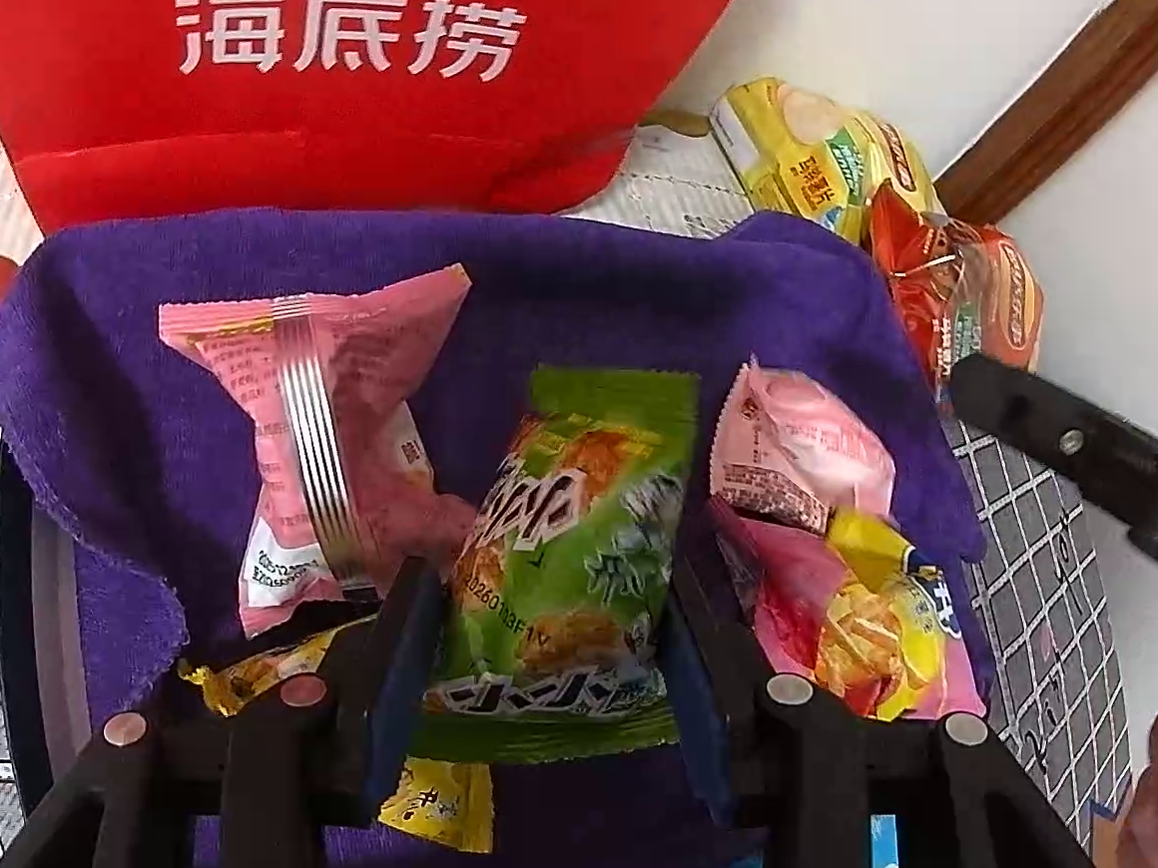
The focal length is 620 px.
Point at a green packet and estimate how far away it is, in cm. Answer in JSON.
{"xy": [563, 569], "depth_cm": 9.6}
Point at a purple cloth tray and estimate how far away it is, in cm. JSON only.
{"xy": [125, 438], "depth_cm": 14.8}
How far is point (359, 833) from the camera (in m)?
0.133
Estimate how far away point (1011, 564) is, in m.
0.277
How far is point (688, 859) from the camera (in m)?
0.138
